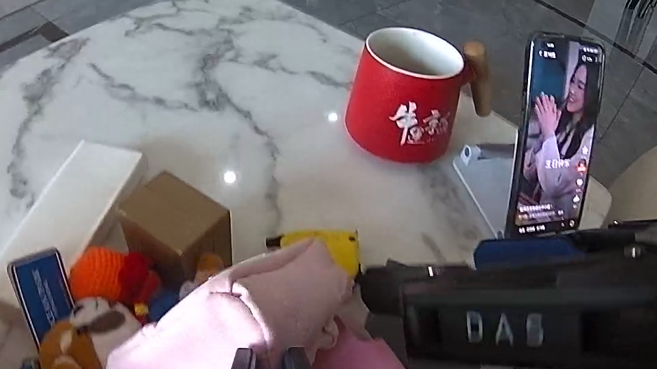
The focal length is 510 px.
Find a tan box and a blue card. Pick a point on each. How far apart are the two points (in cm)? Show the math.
Tan box: at (168, 222), depth ≈ 30.2 cm
Blue card: at (39, 277), depth ≈ 28.8 cm
Difference in the image plane ≈ 8.6 cm
Depth difference = 30.2 - 28.8 = 1.4 cm
Total distance = √(difference in the image plane² + depth difference²) = √(8.6² + 1.4²) = 8.7 cm
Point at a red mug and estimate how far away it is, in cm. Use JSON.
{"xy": [410, 74], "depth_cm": 35.6}
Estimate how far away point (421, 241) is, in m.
0.377
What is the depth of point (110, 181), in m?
0.362
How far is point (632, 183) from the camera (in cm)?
52.5
